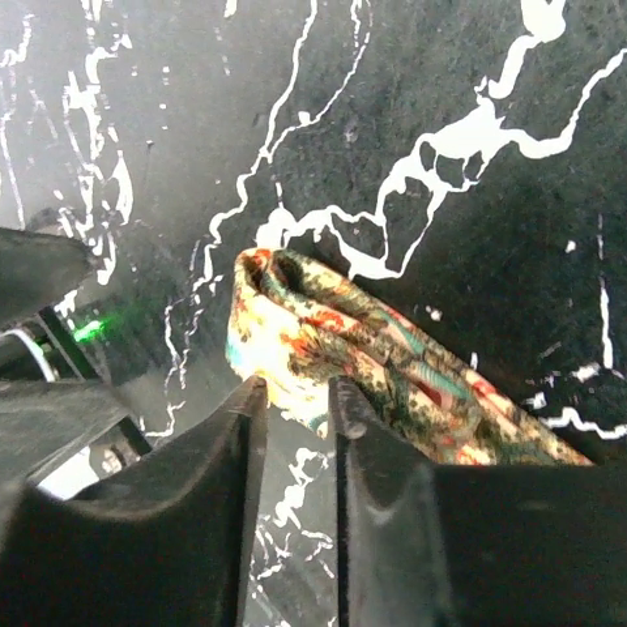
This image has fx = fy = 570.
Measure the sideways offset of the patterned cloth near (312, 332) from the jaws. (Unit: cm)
Right 0.5 centimetres.
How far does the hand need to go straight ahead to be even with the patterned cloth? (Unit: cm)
0.9 centimetres.
